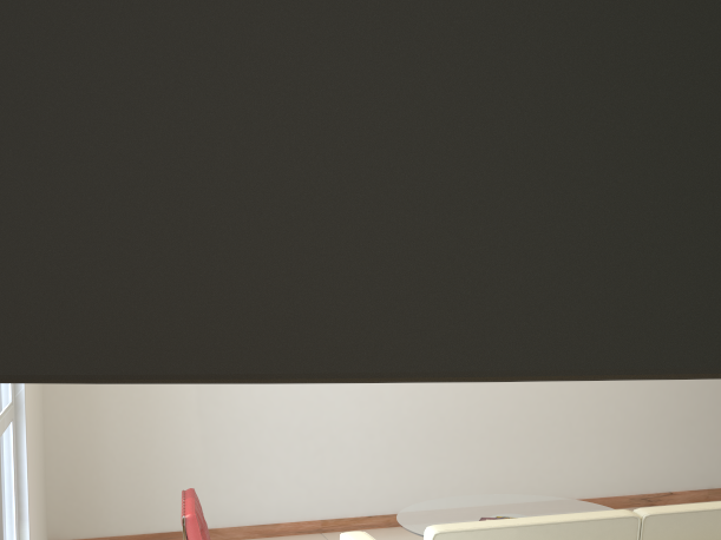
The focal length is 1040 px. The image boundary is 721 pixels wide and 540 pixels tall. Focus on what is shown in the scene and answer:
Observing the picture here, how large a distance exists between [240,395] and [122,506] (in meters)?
1.17

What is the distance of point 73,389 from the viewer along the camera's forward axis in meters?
7.39

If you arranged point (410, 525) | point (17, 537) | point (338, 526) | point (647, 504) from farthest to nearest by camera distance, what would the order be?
point (647, 504), point (338, 526), point (410, 525), point (17, 537)

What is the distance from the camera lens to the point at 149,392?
752 cm

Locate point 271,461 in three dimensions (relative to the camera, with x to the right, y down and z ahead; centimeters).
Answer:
(-66, 143, 774)

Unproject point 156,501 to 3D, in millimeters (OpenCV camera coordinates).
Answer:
(-1485, 1691, 7506)

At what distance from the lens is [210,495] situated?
7606mm

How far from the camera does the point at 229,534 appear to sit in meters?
7.62

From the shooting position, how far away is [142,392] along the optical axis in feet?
24.6

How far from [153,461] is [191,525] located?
10.1ft

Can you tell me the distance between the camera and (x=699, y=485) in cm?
861

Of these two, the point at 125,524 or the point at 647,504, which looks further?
the point at 647,504

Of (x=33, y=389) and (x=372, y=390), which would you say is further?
(x=372, y=390)

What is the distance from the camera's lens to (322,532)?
780cm

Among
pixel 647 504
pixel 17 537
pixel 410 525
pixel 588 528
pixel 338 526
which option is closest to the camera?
pixel 588 528

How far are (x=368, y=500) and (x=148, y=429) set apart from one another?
1751mm

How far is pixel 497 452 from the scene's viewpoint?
8188mm

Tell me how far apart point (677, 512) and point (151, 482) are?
4.58m

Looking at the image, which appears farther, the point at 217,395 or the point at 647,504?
the point at 647,504

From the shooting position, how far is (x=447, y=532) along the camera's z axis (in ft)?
11.8

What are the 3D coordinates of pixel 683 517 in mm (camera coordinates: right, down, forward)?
(1151, 886, 3839)

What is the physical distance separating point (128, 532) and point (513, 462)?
2.99m

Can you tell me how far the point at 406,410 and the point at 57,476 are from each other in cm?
264
